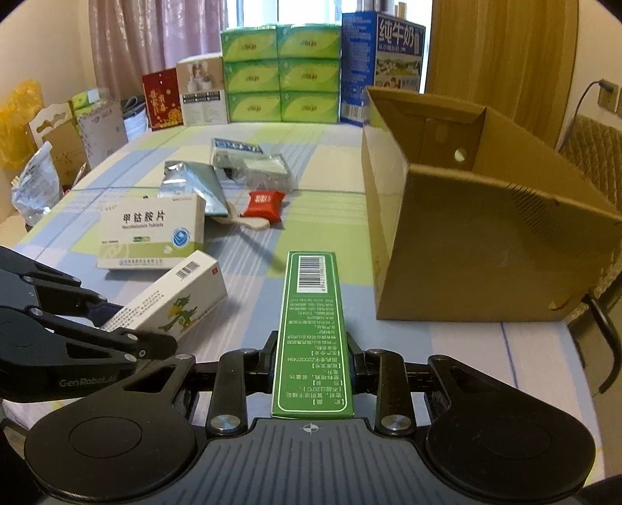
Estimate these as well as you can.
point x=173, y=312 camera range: 188 mm
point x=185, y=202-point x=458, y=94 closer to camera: point x=185, y=202
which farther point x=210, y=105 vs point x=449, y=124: point x=210, y=105
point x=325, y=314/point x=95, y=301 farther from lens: point x=95, y=301
